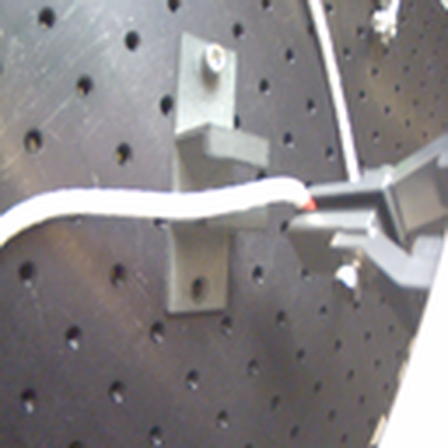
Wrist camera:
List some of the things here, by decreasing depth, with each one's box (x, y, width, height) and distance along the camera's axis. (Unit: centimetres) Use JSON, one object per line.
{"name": "white cable", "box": [371, 0, 31, 46], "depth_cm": 22.8}
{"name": "white cable", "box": [308, 0, 52, 182], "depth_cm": 21.8}
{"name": "silver screw", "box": [203, 42, 25, 35], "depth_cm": 15.3}
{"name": "gray metal bracket", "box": [168, 35, 102, 280], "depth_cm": 12.6}
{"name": "white cable", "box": [0, 178, 315, 70], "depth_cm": 11.2}

